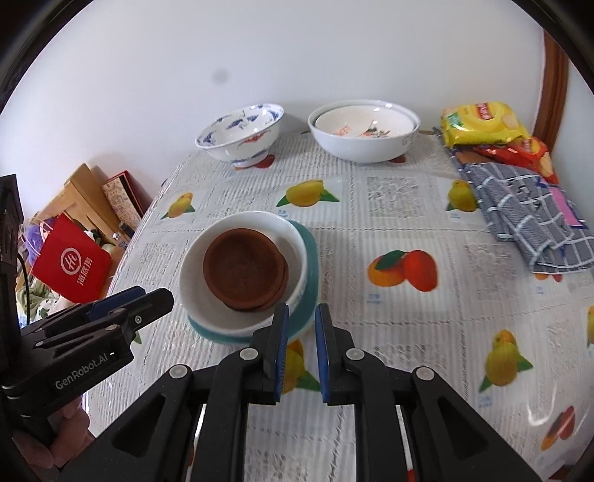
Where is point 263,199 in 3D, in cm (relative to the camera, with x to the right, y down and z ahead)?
(-5.9, -8.1, 34.1)

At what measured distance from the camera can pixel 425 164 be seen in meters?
0.336

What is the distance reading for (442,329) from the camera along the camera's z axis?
0.192 metres

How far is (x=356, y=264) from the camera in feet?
0.832

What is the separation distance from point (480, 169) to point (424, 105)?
0.237 metres

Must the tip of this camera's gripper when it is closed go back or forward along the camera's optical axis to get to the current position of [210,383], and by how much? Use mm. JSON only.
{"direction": "back", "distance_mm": 66}

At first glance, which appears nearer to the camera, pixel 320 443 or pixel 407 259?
pixel 320 443

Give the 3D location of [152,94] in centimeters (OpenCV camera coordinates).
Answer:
(-38.9, -41.0, 38.8)

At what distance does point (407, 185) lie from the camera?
0.302m

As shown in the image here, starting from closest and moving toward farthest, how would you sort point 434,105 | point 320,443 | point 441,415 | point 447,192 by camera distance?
point 441,415 < point 320,443 < point 447,192 < point 434,105

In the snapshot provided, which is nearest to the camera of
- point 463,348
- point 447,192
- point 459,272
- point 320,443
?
point 320,443

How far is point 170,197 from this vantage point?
415 millimetres

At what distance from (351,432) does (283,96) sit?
56.9 cm

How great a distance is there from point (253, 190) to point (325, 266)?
0.193 metres

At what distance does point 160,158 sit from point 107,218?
36.2 centimetres

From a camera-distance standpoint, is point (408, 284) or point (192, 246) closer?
point (192, 246)

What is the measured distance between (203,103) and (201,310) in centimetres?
49.8

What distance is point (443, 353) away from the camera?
0.178 m

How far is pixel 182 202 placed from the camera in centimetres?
39.0

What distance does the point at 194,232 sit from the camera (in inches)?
13.17

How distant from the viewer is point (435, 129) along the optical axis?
1.267 ft

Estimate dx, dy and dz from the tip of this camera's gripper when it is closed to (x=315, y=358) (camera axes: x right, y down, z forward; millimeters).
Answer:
(12, 65, 75)

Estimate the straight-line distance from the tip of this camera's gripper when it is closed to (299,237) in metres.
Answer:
0.082

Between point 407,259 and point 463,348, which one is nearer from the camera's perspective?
point 463,348

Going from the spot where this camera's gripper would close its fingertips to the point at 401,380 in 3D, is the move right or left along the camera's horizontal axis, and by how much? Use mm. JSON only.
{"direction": "right", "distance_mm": 33}

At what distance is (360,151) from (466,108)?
10.69 inches

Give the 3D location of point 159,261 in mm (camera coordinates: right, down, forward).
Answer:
(-229, 15, 316)
